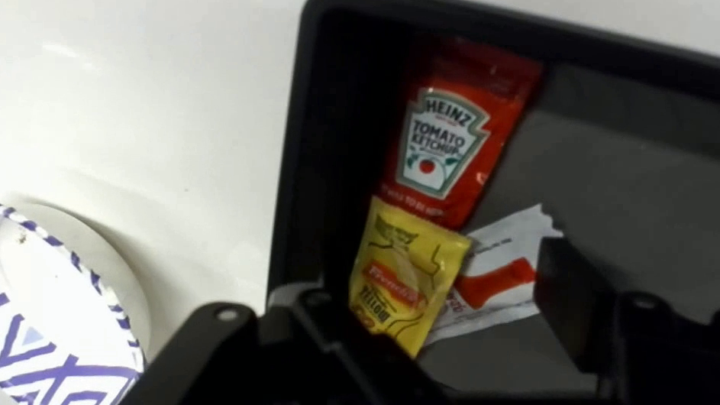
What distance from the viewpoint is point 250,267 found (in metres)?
0.249

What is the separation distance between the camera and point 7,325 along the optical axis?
1.039ft

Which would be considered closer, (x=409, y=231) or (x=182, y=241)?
(x=409, y=231)

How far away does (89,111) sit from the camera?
0.239 meters

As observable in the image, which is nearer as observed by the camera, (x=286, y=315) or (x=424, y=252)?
(x=286, y=315)

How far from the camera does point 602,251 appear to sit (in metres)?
0.184

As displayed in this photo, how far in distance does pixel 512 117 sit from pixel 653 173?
0.044 m

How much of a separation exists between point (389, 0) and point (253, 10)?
0.280ft

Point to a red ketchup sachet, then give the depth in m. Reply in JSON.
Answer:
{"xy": [446, 140], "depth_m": 0.176}

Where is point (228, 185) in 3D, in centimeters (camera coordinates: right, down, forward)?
(-5.5, -0.7, 23.1)

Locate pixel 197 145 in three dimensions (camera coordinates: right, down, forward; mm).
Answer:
(-67, -23, 227)

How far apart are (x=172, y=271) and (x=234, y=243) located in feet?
0.148

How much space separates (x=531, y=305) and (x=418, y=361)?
0.057 meters

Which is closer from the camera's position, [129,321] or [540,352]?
[540,352]

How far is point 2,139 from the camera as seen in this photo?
0.268m

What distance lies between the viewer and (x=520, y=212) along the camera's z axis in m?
0.184

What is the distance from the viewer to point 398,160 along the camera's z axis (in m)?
0.185

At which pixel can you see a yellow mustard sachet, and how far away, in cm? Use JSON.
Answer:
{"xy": [408, 272], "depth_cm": 20.0}

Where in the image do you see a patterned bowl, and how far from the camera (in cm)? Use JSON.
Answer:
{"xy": [54, 272], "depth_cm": 30.3}

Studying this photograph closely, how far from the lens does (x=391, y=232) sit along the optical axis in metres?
0.196
